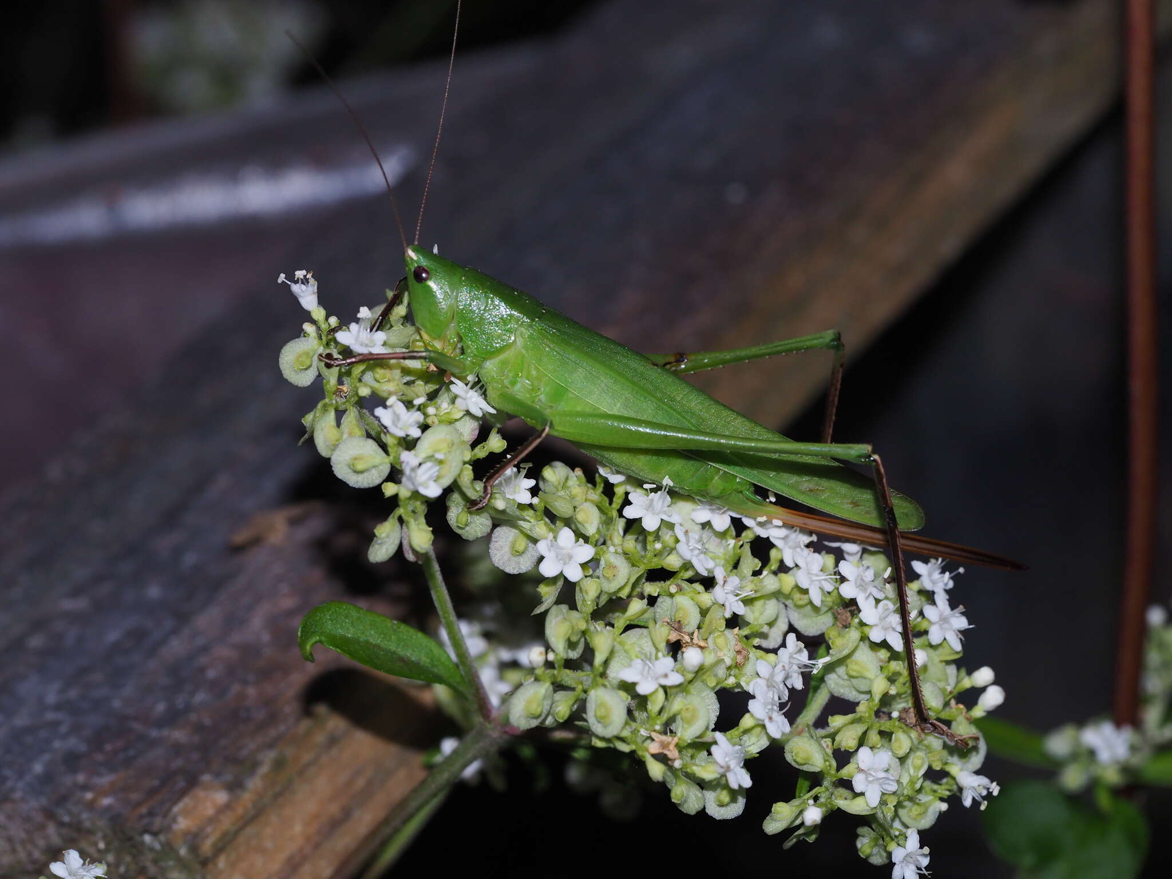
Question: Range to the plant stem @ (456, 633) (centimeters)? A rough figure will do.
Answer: It's roughly 11 cm from the lens.

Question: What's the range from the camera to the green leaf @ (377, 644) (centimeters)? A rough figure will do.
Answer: The green leaf @ (377, 644) sits about 10 cm away.

